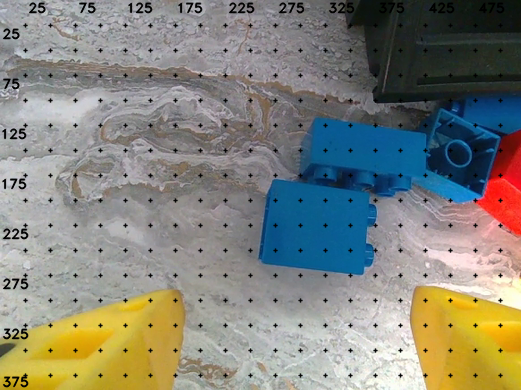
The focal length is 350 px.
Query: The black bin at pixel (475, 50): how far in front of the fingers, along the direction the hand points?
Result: 3.4 inches.
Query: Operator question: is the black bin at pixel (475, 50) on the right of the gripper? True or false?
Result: True.
